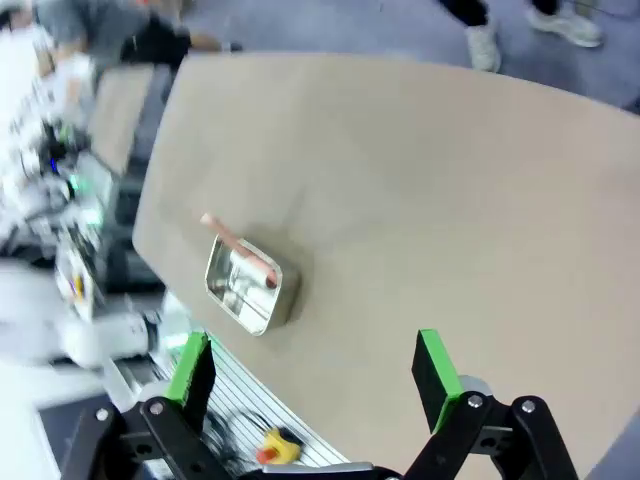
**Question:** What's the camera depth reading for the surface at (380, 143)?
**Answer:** 0.494 m

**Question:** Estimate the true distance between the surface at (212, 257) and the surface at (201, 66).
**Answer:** 0.540 m

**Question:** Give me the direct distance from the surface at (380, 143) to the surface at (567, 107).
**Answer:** 0.261 m

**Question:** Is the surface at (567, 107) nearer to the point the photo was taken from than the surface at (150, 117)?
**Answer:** Yes

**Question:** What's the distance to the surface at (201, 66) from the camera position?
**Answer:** 0.834 m

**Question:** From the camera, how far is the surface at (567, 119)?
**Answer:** 0.332 m

